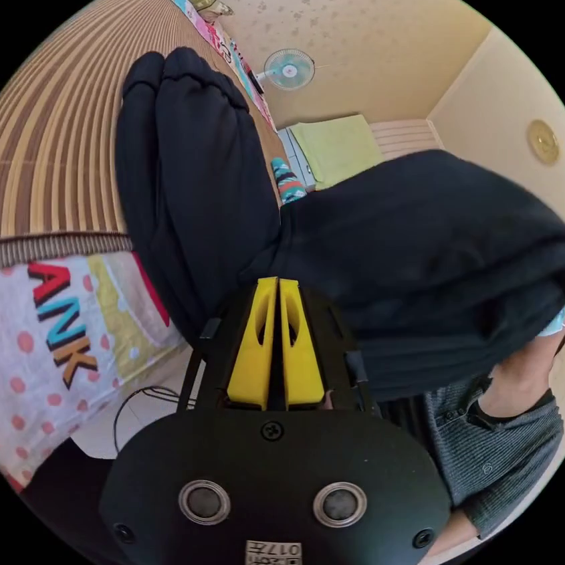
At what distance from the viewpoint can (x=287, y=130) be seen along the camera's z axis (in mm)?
1831

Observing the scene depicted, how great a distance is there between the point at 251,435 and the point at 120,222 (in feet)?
0.532

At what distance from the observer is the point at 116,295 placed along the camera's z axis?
0.338 feet

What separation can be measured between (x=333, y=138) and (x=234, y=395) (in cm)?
258.4

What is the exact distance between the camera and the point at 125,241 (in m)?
0.114

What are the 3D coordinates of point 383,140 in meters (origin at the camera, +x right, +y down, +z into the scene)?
(1.400, -1.960, 1.948)

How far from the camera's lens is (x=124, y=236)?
113 millimetres

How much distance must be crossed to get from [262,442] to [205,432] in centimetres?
1.7

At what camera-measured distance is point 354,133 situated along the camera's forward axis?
1.803m

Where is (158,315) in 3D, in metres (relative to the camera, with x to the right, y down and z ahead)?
(-0.105, 0.028, 0.139)

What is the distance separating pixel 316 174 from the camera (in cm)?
192.9

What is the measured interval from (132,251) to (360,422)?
17.4 cm

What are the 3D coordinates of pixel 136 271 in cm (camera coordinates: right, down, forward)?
(-11.5, -0.9, 12.1)

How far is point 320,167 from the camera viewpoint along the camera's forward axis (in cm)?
191.8

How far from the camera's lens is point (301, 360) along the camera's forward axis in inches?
2.87

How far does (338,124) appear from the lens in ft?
5.859

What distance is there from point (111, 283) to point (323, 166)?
2334mm
